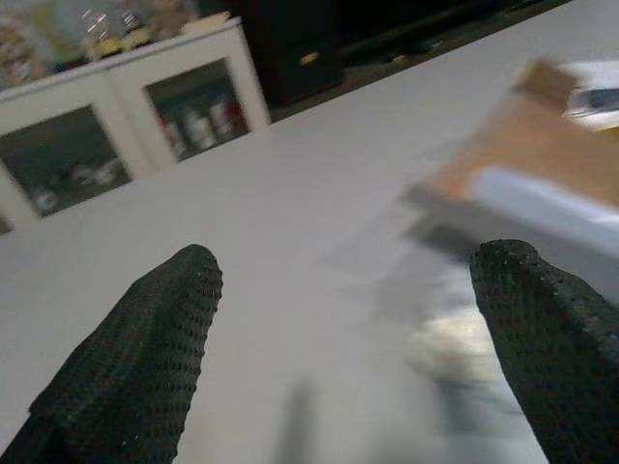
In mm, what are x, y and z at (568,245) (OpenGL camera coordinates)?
(111, -5, -167)

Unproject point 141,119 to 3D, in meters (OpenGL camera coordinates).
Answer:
(-0.401, 0.272, -0.924)

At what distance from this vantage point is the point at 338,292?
0.885 ft

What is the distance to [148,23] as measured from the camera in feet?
3.633

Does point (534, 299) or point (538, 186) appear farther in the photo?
point (538, 186)

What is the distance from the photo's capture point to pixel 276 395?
0.216m

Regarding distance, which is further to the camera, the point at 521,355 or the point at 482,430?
the point at 482,430

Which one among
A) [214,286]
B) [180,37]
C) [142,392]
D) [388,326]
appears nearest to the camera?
[142,392]

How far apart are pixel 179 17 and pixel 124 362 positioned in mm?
1187

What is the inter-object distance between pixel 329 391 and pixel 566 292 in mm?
162

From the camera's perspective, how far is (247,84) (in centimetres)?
101.4

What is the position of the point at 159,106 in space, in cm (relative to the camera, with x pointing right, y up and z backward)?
(-37.5, 31.5, -96.4)

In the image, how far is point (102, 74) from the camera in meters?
0.856

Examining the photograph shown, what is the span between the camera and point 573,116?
0.301 metres

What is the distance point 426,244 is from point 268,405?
0.507 feet

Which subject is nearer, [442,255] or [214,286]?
[214,286]

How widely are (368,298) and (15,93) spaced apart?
0.919 metres

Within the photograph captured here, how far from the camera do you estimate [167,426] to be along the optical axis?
0.068m

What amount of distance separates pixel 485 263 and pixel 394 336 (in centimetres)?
13.6

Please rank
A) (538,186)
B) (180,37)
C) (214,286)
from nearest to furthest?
(214,286) < (538,186) < (180,37)

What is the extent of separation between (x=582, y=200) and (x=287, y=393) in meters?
0.170

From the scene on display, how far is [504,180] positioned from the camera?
0.550 feet

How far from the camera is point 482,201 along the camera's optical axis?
6.81 inches
